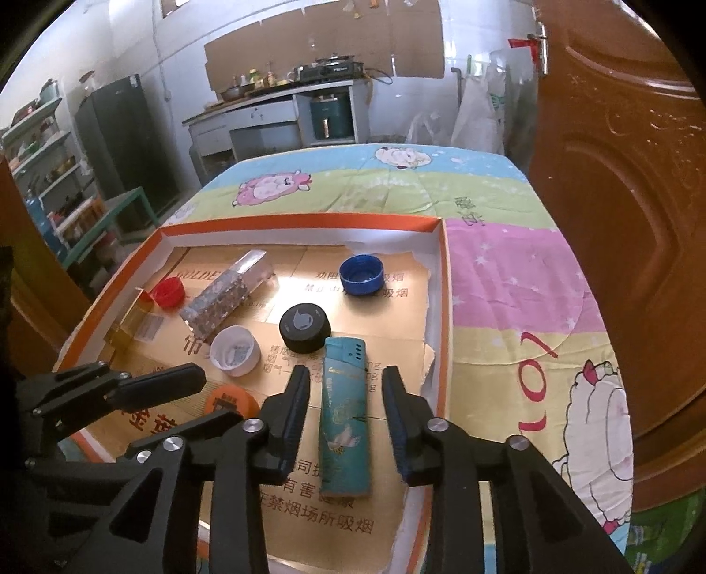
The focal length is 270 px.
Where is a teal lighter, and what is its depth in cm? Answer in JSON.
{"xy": [344, 457], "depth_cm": 10.6}
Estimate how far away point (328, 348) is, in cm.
14.2
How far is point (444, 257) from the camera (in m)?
0.16
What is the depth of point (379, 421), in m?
0.13
